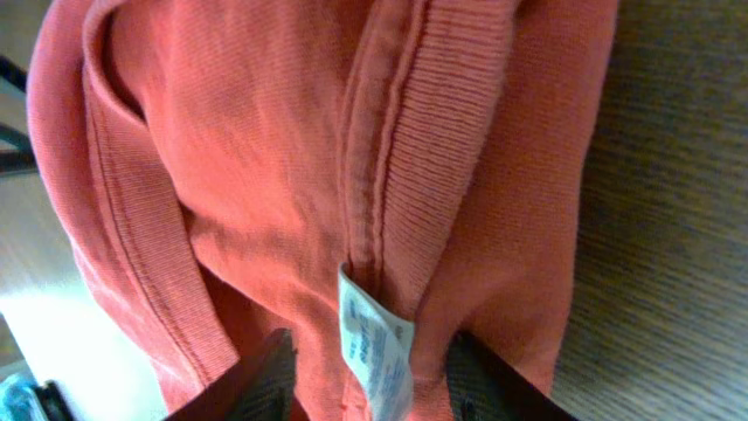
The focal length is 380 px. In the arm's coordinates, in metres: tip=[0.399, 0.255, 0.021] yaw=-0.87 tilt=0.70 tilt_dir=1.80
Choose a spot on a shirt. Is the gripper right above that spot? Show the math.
Shirt: pixel (257, 176)
Going straight down, the gripper lands at: (427, 310)
Gap right in the image ≈ -0.031 m
Gap up in the image ≈ 0.043 m
Image right, in the arm's axes = (cos(yaw), sin(yaw)) = (cos(-0.87), sin(-0.87)) = (0.645, -0.764)
Image up, in the arm's axes = (-sin(yaw), cos(yaw)) = (0.764, 0.645)
Move = gap right · image right + gap up · image up = -0.031 · (0.645, -0.764) + 0.043 · (0.764, 0.645) = (0.013, 0.051) m
Target = tip + move = (0.399, 0.255) + (0.013, 0.051) = (0.412, 0.306) m
Length of the move = √(0.013² + 0.051²) = 0.053 m
Lined up (within 0.02 m)? 0.053 ≥ 0.02, so no
